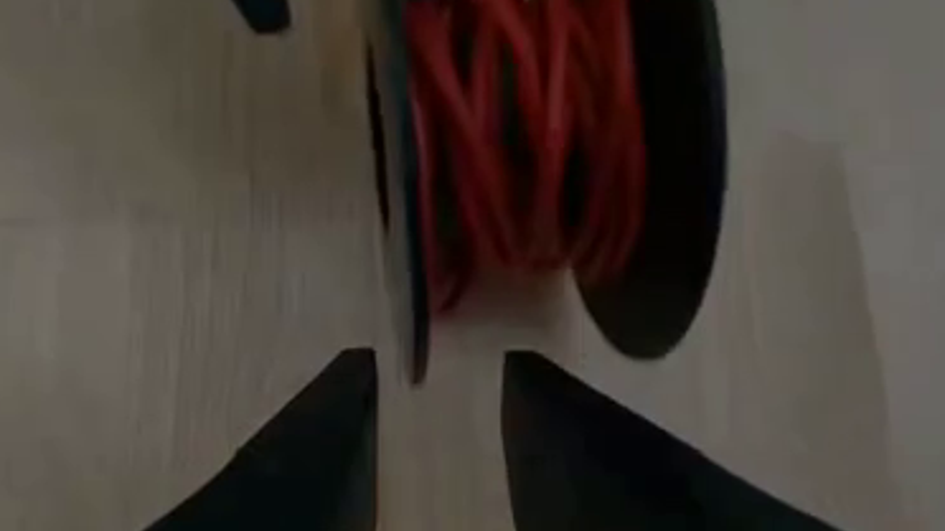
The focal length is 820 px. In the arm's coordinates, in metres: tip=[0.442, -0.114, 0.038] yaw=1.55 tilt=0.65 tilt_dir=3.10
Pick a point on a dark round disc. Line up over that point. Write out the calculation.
Dark round disc: at (679, 255)
Spot straight below the gripper: (425, 415)
Gap right in the image ≈ 0.029 m
Gap up in the image ≈ 0.015 m
Image right, in the arm's axes = (cos(yaw), sin(yaw)) = (cos(1.55), sin(1.55)) = (0.021, 1.000)
Image up, in the arm's axes = (-sin(yaw), cos(yaw)) = (-1.000, 0.021)
Move = gap right × image right + gap up × image up = 0.029 × (0.021, 1.000) + 0.015 × (-1.000, 0.021) = (-0.014, 0.029) m
Target = tip + move = (0.442, -0.114) + (-0.014, 0.029) = (0.428, -0.085) m
Distance to move = √((-0.014)² + 0.029²) = 0.032 m
Lined up to begin with (within 0.02 m)? 0.032 ≥ 0.02, so no
